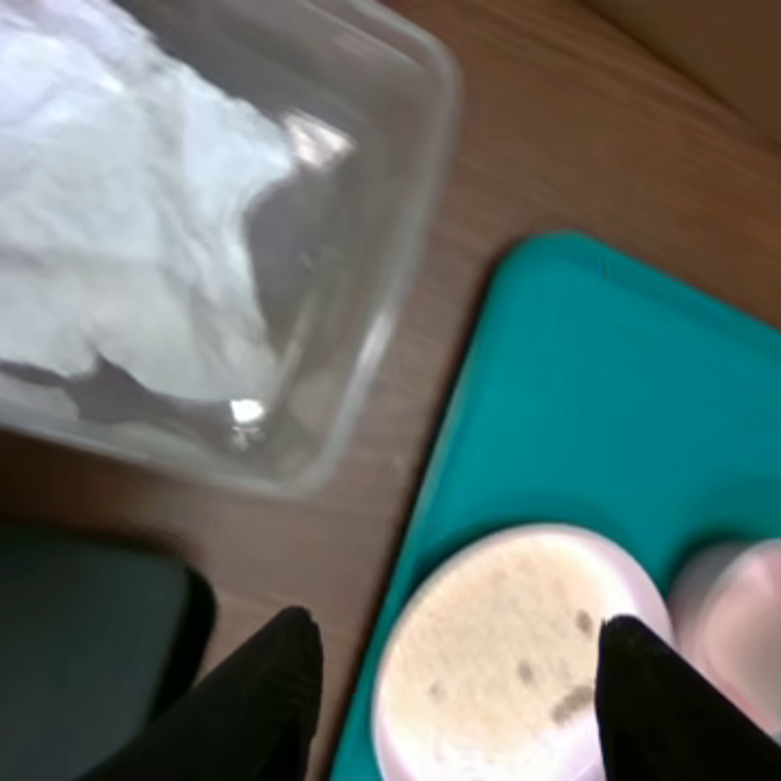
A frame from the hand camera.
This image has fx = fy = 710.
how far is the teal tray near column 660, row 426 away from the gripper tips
369 mm.
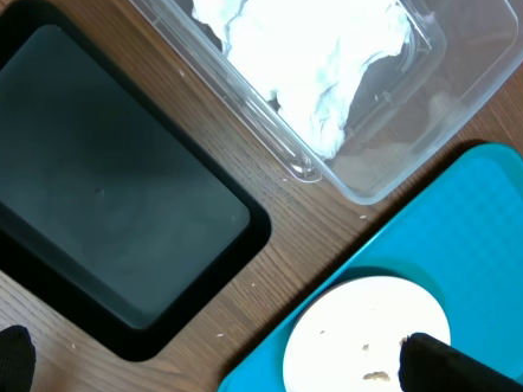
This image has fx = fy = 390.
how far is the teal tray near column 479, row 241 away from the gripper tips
428 mm.
